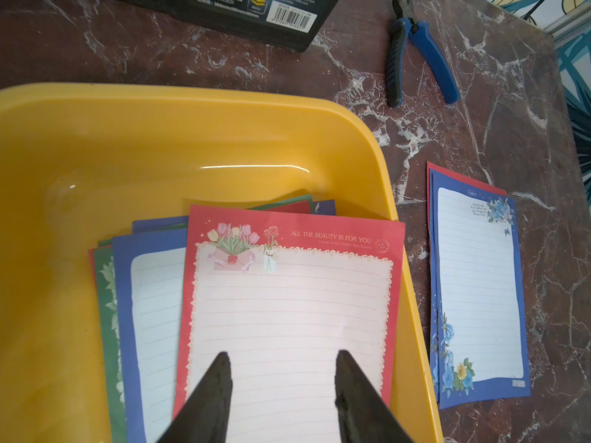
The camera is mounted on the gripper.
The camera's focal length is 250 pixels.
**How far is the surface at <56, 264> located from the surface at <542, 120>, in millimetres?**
710mm

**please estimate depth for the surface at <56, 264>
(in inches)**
5.8in

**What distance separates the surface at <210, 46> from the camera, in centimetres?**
22.3cm

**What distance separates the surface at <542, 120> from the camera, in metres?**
0.475m

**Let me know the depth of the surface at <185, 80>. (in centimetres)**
20.9cm

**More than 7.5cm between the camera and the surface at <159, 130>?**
yep

